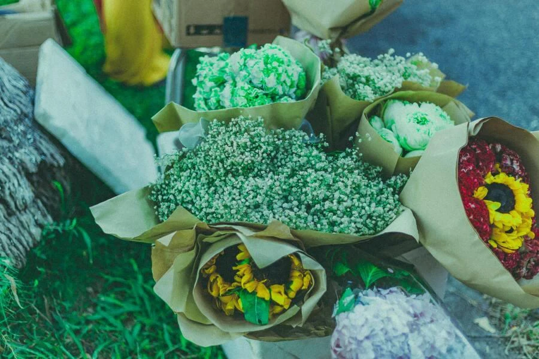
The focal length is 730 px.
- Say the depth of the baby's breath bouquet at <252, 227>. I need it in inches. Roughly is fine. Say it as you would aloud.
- Forty-two inches.
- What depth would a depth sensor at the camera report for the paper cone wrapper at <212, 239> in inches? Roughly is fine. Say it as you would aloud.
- Forty-two inches.
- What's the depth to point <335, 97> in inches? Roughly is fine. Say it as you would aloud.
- Fifty inches.
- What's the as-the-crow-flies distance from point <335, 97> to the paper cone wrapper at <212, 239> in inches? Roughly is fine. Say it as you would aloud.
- Fourteen inches.
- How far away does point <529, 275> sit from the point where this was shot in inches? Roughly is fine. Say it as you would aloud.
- Forty-four inches.
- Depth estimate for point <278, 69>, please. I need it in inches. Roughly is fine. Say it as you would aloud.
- Forty-eight inches.
